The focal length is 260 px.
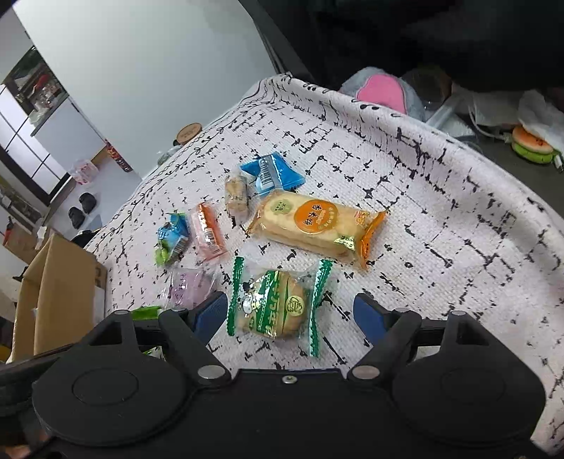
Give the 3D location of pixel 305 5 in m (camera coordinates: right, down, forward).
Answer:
(0.018, -0.262, 0.220)

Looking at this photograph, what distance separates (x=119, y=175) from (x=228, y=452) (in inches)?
77.74

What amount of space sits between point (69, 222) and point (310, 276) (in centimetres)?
224.5

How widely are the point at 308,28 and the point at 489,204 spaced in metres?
0.258

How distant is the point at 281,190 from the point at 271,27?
19.8cm

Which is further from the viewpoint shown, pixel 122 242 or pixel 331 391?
pixel 122 242

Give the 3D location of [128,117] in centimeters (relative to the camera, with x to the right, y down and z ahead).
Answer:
(-77.0, -54.9, 100.3)

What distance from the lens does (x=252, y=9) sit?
223 millimetres

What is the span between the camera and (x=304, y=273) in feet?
0.597

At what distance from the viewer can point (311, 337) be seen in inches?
6.34

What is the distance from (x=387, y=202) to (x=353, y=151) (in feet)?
0.207

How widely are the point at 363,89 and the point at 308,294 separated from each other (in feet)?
0.659

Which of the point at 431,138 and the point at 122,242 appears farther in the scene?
the point at 122,242

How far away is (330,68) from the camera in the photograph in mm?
254

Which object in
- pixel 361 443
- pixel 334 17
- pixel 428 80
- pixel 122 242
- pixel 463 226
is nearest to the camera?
pixel 361 443

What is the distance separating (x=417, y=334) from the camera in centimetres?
7.9

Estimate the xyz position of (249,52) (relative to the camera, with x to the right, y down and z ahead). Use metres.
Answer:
(-0.207, -0.917, 1.109)

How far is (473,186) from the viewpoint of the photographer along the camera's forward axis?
0.454ft

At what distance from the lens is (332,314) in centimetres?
17.1

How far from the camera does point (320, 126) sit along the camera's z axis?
26.8 centimetres

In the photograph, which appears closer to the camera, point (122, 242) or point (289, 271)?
point (289, 271)

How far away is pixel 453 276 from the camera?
148 mm

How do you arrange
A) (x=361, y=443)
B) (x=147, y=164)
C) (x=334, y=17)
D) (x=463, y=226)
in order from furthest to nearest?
1. (x=147, y=164)
2. (x=334, y=17)
3. (x=463, y=226)
4. (x=361, y=443)
